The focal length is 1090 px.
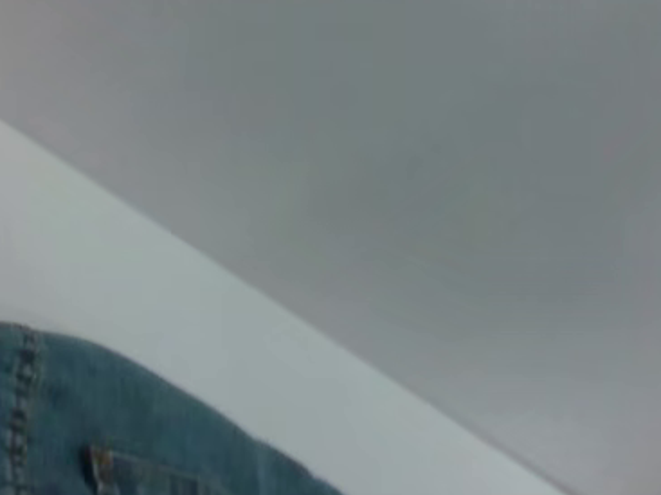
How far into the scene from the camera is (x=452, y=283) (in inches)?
23.78

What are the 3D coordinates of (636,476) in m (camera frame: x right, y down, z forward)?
(0.234, 0.176, 0.878)

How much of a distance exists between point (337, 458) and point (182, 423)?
0.15m

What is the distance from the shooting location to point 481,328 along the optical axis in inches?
25.57

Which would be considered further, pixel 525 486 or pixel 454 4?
pixel 525 486

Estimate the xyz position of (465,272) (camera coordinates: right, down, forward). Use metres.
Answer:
(0.072, 0.013, 0.597)

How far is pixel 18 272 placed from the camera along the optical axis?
0.40 m

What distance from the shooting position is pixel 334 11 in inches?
16.57

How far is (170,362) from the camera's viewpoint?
46.2cm

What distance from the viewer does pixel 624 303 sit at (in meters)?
0.65

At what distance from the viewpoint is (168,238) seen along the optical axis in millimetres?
513

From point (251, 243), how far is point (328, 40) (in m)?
0.14

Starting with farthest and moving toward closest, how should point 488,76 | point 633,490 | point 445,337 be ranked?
1. point 633,490
2. point 445,337
3. point 488,76

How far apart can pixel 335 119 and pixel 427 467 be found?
0.853 ft

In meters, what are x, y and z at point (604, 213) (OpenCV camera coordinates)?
(0.139, -0.018, 0.574)

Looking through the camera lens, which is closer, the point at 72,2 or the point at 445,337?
the point at 72,2

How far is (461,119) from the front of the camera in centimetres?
49.0

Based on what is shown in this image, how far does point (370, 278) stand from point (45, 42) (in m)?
0.24

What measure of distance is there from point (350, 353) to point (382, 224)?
116mm

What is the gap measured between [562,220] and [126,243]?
228mm

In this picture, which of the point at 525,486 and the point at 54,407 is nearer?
the point at 54,407

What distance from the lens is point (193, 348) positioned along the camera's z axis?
48.5cm

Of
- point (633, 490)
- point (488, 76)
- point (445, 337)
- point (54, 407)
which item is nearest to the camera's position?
point (54, 407)
